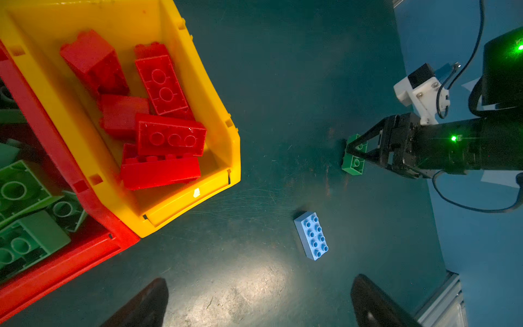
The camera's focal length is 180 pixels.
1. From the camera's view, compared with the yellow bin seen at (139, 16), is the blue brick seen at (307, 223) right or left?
right
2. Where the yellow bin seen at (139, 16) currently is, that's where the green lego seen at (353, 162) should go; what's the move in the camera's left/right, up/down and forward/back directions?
left: 0.273 metres, up: 0.111 metres and back: 0.170 metres
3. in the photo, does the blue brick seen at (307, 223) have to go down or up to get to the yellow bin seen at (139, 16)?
up
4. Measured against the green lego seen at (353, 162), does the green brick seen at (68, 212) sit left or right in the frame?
left
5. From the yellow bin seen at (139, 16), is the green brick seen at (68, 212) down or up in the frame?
down
